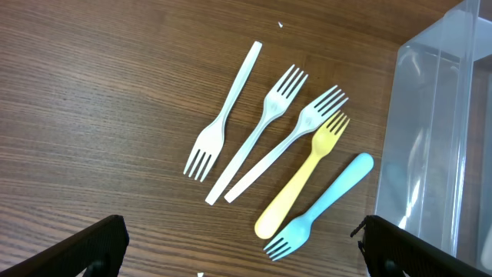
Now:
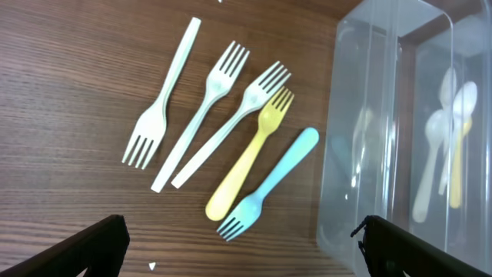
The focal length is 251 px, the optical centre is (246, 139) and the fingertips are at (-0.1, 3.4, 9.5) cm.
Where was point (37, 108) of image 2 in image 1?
[116, 118]
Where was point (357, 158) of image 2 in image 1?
[413, 188]
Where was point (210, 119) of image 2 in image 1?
[265, 138]
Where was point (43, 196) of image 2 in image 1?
[113, 197]
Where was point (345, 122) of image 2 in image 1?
[403, 150]
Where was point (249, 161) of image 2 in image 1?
[301, 182]
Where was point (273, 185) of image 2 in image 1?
[323, 208]
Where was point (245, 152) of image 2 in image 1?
[297, 173]
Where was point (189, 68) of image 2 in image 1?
[248, 89]
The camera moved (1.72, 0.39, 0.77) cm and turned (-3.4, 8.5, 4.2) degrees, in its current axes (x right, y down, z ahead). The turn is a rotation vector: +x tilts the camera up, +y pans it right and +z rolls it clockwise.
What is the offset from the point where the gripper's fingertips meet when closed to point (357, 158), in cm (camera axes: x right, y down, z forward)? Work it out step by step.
Match in image 1: (413, 188)
Lens distortion: small, but there's too little parallax to triangulate reliably
Depth ≈ 25.4 cm
Right of the camera ≈ 11.4 cm
Down from the camera ≈ 2.0 cm
Offset = (right, down, depth) - fingertips = (11.4, 2.0, 25.4) - (-0.1, 3.4, 9.5) = (11.5, -1.4, 15.9) cm
Between the fingers? no
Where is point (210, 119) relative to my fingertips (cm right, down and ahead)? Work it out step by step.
Match in image 1: (265, 138)
Lens distortion: small
Corrected for the turn = (265, 138) rotated by (3.4, -8.5, -4.2) degrees = (227, 123)
Disparity in x = 227 - 210 = 17 px
Pixels from centre = 227 - 246 = -19 px
Depth = (focal length * move right - pixels from centre * move ahead) / disparity = (251 * 1.72 - (-19) * 0.77) / 17 = (431.72 - (-14.63)) / 17 = 446.35 / 17 = 26.3 cm
Right of the camera = (x - centre x) * depth / focal length = (210 - 246) * 26.3 / 251 = -3.8 cm
Down from the camera = (y - centre y) * depth / focal length = (119 - 139) * 26.3 / 251 = -2.1 cm
Offset = (right, down, depth) - fingertips = (-3.8, -2.1, 26.3) - (-0.1, 3.4, 9.5) = (-3.7, -5.5, 16.8) cm
Between the fingers? no
